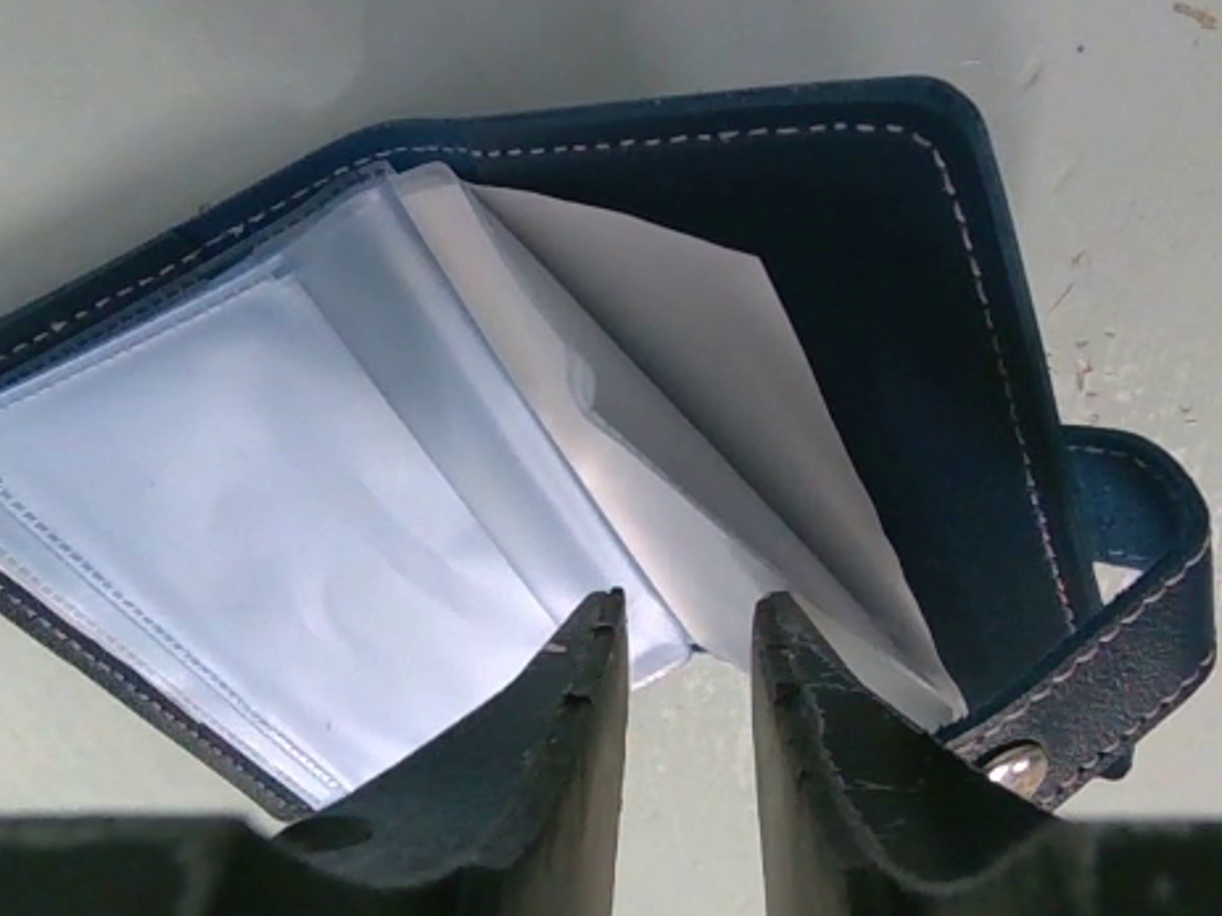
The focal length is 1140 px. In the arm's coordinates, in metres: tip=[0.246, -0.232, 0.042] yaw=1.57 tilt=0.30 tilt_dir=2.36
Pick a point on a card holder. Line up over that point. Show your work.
Card holder: at (832, 180)
Where the gripper would land: (668, 566)
Offset right in the picture ≈ 0.015 m
Offset up in the picture ≈ 0.061 m
Picture right, in the arm's axes = (cos(yaw), sin(yaw)) = (cos(1.57), sin(1.57)) = (0.001, 1.000)
Picture up, in the arm's axes = (-sin(yaw), cos(yaw)) = (-1.000, 0.001)
Move = offset right × picture right + offset up × picture up = 0.015 × (0.001, 1.000) + 0.061 × (-1.000, 0.001) = (-0.061, 0.015) m
Goal = tip + move = (0.246, -0.232) + (-0.061, 0.015) = (0.185, -0.217) m
Length of the move = √((-0.061)² + 0.015²) = 0.063 m
Lined up before moving (within 0.02 m)? 0.063 ≥ 0.02, so no
